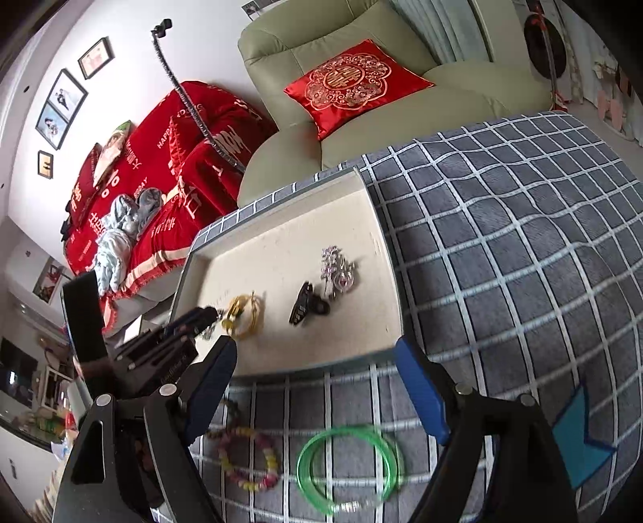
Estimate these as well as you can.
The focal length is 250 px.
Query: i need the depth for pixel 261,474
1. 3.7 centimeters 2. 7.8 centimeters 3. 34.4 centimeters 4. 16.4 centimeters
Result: 4
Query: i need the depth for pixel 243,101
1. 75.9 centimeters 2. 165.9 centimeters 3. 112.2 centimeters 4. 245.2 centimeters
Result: 3
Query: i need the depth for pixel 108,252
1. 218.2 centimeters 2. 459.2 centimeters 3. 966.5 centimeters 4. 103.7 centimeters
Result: 4
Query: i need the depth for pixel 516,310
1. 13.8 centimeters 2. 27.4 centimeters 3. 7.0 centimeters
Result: 1
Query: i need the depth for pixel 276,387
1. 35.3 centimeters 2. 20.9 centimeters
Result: 2
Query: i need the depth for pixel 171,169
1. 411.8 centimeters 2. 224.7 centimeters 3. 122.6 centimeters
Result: 3
